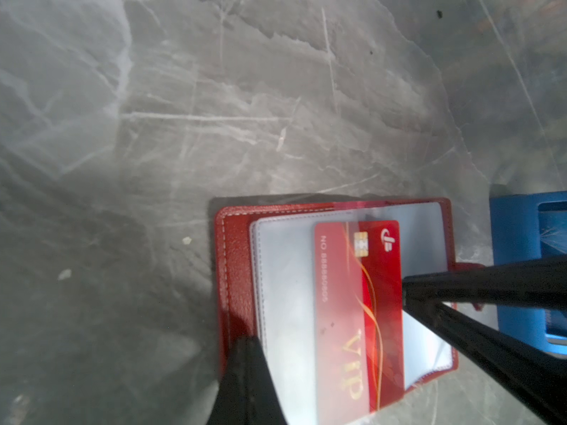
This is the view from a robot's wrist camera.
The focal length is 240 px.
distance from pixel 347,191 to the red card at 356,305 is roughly 5.3 cm
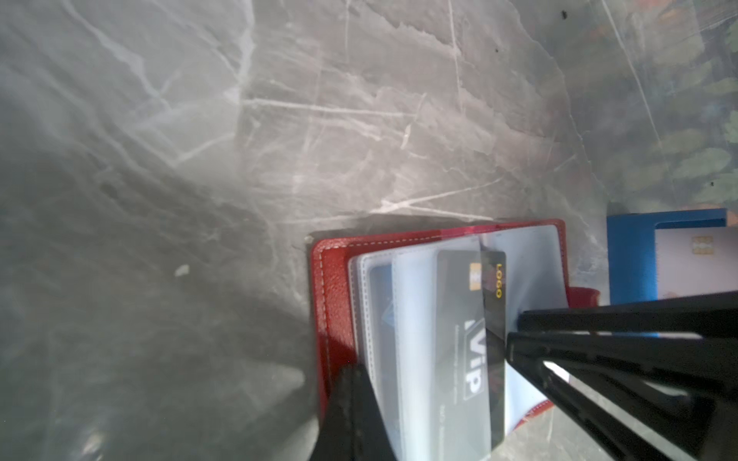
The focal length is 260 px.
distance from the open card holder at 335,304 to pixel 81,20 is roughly 9.9 cm
